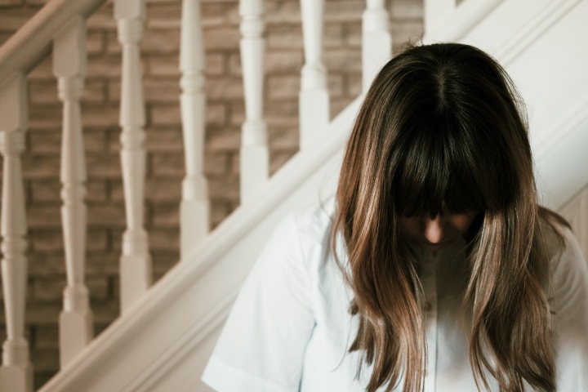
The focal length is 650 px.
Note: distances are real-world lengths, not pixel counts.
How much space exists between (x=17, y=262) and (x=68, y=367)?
26 cm

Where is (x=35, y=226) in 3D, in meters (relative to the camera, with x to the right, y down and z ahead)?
(-0.97, 0.11, 2.44)

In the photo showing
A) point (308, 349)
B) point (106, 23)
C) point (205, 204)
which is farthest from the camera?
point (106, 23)

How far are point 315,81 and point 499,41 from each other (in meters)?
0.38

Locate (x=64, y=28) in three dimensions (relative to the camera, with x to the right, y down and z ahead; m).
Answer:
(-0.48, -0.35, 1.37)

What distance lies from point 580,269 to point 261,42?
2.50ft

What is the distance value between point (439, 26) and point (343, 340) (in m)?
0.66

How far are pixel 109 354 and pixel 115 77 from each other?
1.26 meters

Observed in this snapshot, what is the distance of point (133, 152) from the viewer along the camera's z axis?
140 cm

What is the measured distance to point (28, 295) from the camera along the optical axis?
245cm

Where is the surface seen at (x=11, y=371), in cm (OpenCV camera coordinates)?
(-64, 39, 147)

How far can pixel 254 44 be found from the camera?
4.47ft

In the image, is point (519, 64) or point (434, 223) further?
point (519, 64)

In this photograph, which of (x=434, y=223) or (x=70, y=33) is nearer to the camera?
(x=434, y=223)

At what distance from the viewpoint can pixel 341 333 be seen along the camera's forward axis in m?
1.18

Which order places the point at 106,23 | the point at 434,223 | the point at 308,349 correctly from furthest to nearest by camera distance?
the point at 106,23
the point at 308,349
the point at 434,223

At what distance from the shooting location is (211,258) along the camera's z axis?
141 cm

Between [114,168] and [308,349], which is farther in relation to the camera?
[114,168]

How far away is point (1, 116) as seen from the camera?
1.40 m

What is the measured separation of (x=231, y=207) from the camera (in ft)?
7.82

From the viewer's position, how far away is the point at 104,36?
238 centimetres

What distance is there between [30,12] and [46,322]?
1.16 meters

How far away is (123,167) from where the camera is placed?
4.64 feet
